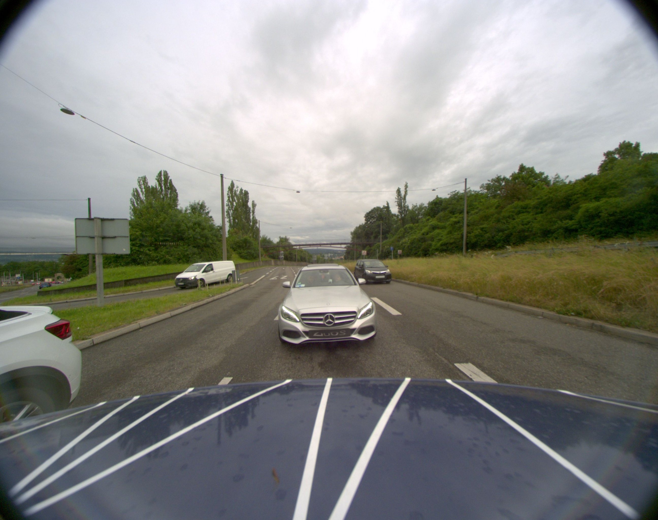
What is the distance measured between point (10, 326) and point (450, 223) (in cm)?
4648

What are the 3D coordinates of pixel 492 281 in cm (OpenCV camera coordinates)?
(553, 66, 787)

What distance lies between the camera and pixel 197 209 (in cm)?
3375

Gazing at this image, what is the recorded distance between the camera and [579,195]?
23.3m

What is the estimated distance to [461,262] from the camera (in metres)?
12.0

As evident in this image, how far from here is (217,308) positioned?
8.73 metres

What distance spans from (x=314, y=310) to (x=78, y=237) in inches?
464

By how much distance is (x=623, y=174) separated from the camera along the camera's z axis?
21.6m

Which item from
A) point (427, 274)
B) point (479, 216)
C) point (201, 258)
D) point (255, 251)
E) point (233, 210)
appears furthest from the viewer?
point (233, 210)

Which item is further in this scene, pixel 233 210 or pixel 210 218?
pixel 233 210

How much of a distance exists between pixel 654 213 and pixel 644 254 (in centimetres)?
1860

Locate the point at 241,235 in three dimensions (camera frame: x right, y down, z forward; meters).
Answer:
(-18.60, -5.62, 48.40)

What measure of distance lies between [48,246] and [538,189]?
323 feet

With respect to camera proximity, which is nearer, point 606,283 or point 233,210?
point 606,283

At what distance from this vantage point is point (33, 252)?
5127cm

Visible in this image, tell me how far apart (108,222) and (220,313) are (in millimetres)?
6790

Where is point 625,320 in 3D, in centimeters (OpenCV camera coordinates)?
(559, 109, 437)

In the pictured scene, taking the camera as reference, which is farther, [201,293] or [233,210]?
[233,210]

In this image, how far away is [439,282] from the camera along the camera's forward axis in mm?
10729

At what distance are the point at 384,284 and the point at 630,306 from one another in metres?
10.4

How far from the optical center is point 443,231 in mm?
43521

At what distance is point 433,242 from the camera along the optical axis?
4186 cm

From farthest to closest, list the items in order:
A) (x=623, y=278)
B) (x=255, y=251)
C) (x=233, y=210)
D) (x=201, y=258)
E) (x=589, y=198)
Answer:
(x=233, y=210)
(x=255, y=251)
(x=201, y=258)
(x=589, y=198)
(x=623, y=278)
